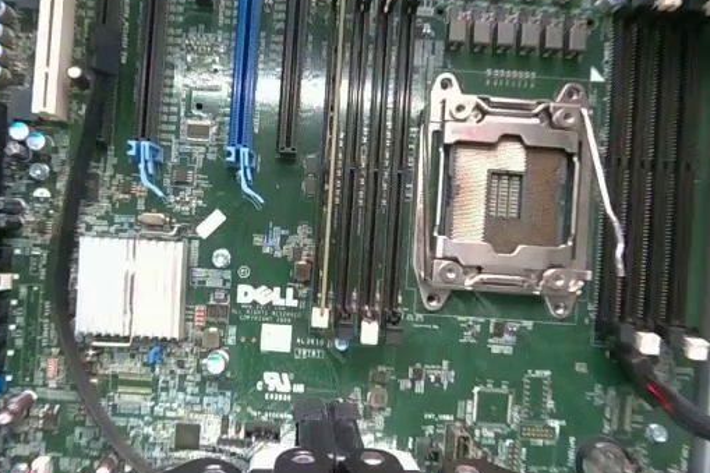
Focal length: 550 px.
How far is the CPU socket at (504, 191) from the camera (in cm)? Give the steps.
True size: about 8.3 cm
Endpoints: (501, 291), (507, 97)
Size in the image = sqrt((507 - 501)^2 + (291 - 97)^2) = 194 px
Depth = focal length * true size / size in the image = 550 * 8.3 / 194 = 23.5 cm
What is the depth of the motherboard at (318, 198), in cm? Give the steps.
True size: about 30.7 cm
Endpoints: (5, 180), (704, 221)
Size in the image = sqrt((704 - 5)^2 + (221 - 180)^2) = 700 px
Depth = focal length * true size / size in the image = 550 * 30.7 / 700 = 24.1 cm
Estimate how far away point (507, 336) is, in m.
0.239
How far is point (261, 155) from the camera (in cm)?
24.0
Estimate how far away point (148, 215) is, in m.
0.237
